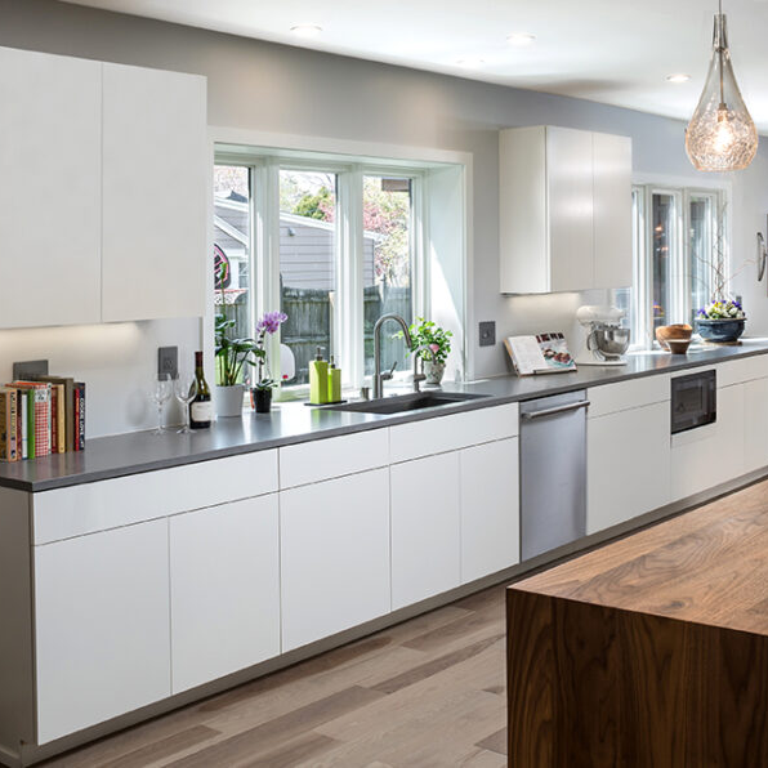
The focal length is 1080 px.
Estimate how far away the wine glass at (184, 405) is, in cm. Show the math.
Endpoints: (182, 379), (183, 433)
True size ≈ 20.4 cm
Size in the image = √((183 − 182)² + (433 − 379)²) = 54 px
Depth = focal length × true size ÷ size in the image = 1080 × 20.4 ÷ 54 = 408.0 cm
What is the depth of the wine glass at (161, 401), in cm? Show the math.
Endpoints: (162, 380), (160, 432)
True size ≈ 19.4 cm
Size in the image = √((162 − 160)² + (432 − 380)²) = 52 px
Depth = focal length × true size ÷ size in the image = 1080 × 19.4 ÷ 52 = 402.9 cm
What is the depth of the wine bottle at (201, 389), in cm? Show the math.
Endpoints: (199, 350), (199, 428)
True size ≈ 29.3 cm
Size in the image = 428 − 350 = 78 px
Depth = focal length × true size ÷ size in the image = 1080 × 29.3 ÷ 78 = 405.7 cm
